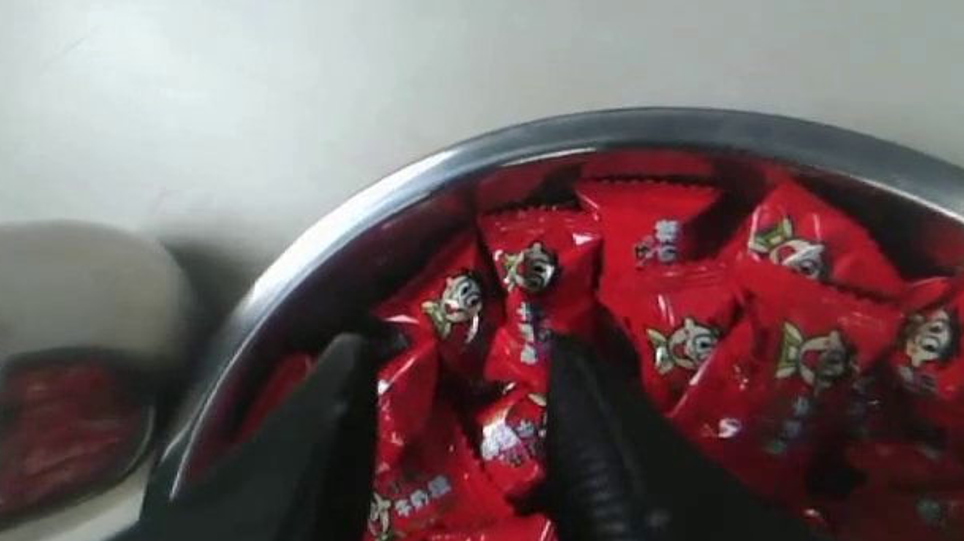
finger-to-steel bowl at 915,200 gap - 3.3 in
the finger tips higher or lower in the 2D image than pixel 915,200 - lower
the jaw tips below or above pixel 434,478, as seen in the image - above
